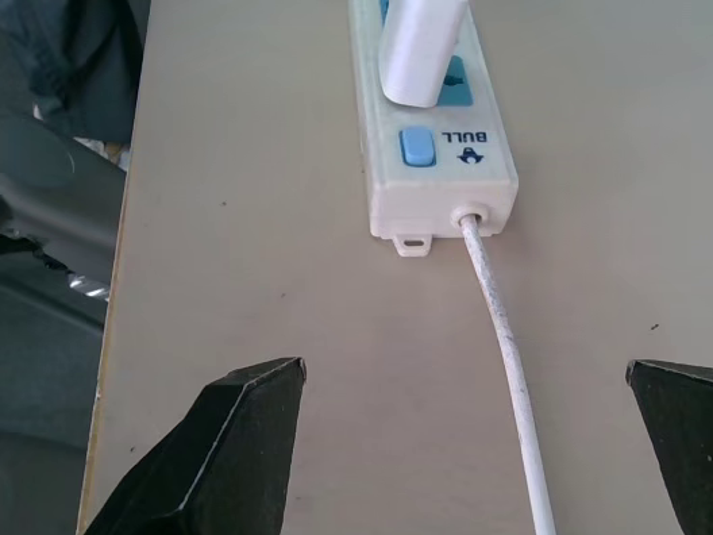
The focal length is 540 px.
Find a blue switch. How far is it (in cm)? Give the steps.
Position in the image: (417, 146)
Edges: (400, 146), (434, 146)
Span in the image = 434 - 400 = 34 px
Actual span: about 1.3 cm
Distance = focal length * actual span / span in the image = 540 * 1.3 / 34 = 20.6 cm
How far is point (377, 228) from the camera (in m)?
0.215
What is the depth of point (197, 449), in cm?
6.4
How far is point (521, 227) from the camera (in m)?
0.250
